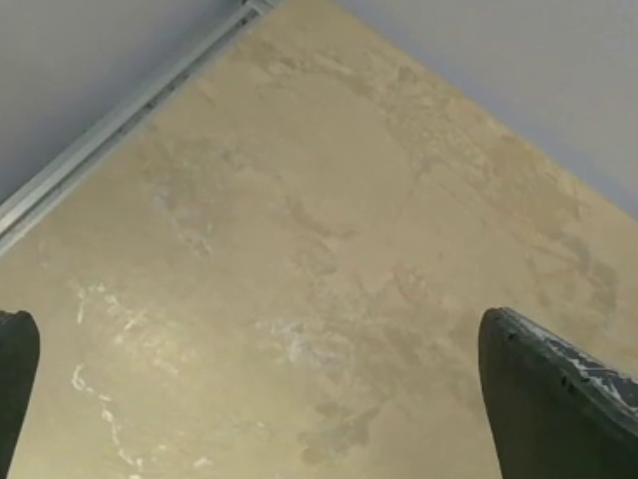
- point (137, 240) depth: 601 mm.
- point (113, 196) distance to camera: 613 mm.
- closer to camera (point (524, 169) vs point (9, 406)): Point (9, 406).
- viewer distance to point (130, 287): 583 mm.
